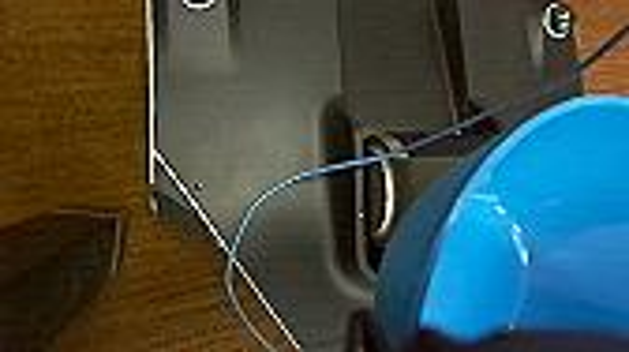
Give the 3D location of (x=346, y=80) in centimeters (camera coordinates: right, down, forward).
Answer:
(4.4, -13.3, 47.0)

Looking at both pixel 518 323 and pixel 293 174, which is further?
pixel 293 174

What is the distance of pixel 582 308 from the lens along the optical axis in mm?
171

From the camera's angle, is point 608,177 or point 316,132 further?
point 316,132

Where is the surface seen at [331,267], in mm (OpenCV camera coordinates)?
(19, 105, 390)

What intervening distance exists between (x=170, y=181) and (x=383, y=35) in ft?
1.176

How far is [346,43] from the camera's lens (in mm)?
481

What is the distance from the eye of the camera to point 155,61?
380mm

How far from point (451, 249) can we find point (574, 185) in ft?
0.221

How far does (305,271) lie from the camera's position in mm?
384

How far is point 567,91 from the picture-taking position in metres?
0.535

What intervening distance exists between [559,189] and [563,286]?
52 millimetres

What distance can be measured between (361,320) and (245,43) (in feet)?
1.242

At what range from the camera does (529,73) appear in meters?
0.527

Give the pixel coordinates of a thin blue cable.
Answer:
(338,170)

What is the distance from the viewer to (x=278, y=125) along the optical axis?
40.3 cm

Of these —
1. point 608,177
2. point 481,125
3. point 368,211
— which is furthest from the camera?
point 481,125

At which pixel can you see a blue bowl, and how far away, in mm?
(526,234), 187 mm

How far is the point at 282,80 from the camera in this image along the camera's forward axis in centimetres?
41.4
